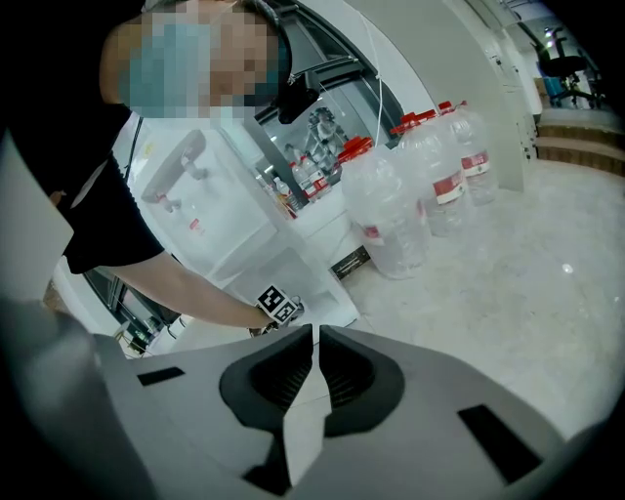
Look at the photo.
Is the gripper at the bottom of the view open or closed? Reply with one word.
Closed
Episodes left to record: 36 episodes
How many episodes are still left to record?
There are 36 episodes left to record.
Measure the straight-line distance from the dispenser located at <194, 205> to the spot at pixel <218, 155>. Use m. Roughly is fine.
Measured in 3D, the distance from the dispenser located at <194, 205> to the spot at pixel <218, 155> is 0.14 meters.
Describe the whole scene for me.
A person in a dark short-sleeved top leans over beside a white water dispenser, with one arm reaching down near its base. Several large clear plastic bottles stand on the pale, shiny floor close by. The view is a tilted wide-angle one, with a grey and black gripper at the bottom.
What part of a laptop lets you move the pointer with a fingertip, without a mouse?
The touchpad
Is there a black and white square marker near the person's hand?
Yes, there is.
